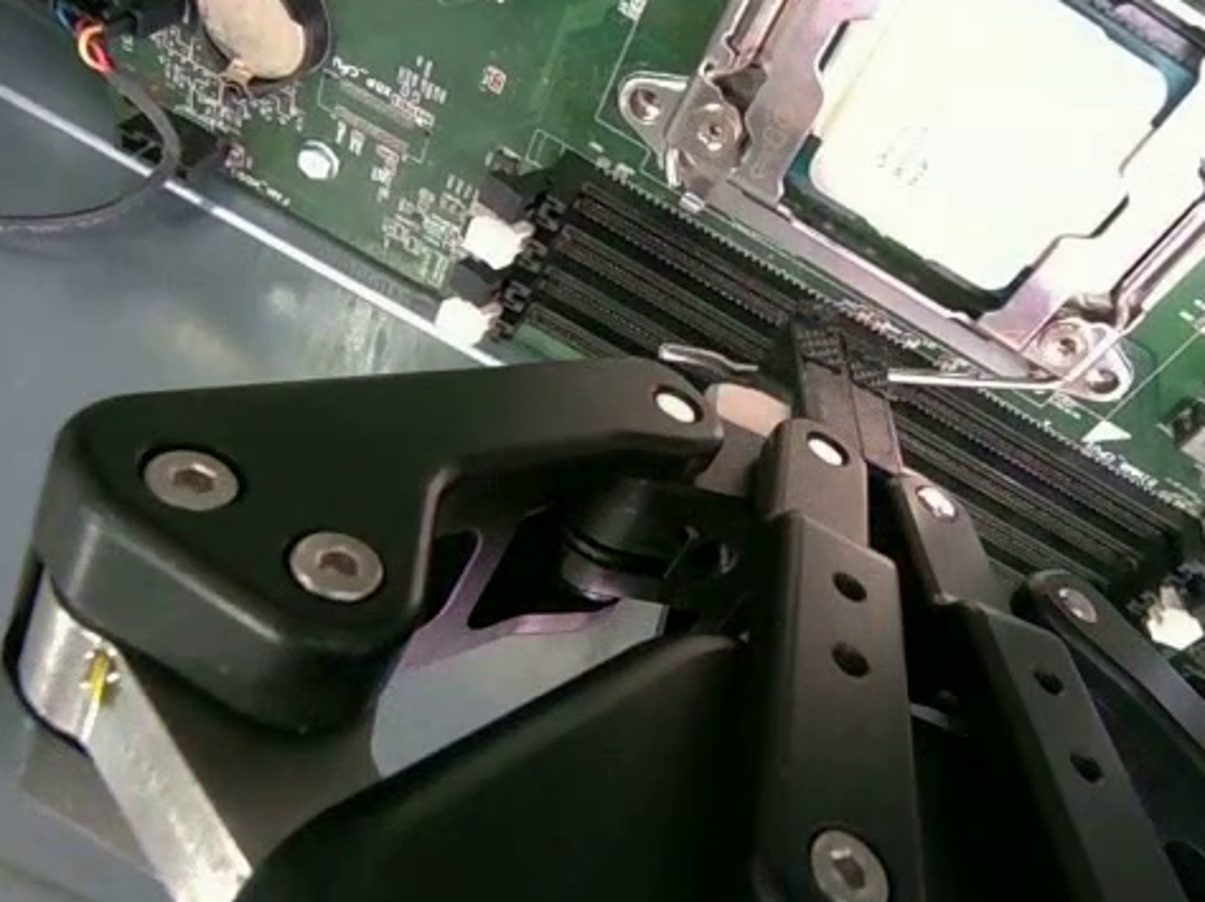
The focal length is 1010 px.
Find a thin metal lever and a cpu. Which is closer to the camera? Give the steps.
Thin metal lever: at (949, 379), depth ≈ 18.6 cm
Cpu: at (1000, 97), depth ≈ 14.7 cm
Depths: 14.7 < 18.6
Answer: cpu
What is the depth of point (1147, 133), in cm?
14.6
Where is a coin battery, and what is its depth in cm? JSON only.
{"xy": [258, 16], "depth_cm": 17.0}
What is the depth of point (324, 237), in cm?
20.6
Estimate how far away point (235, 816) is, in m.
0.063
